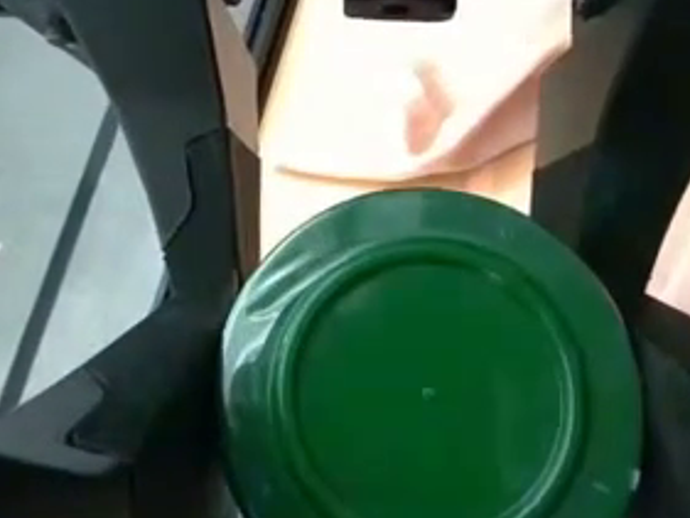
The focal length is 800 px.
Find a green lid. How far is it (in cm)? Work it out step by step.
Position in the image: (433, 408)
Opposite edges: (224, 395), (637, 395)
Span in the image = 637 - 224 = 413 px
True span ~ 4.1 cm
Distance from the camera = focal length * true span / span in the image = 800 * 4.1 / 413 = 7.9 cm
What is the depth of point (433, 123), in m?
0.414
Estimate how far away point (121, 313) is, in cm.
181.1
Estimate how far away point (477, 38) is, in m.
0.441
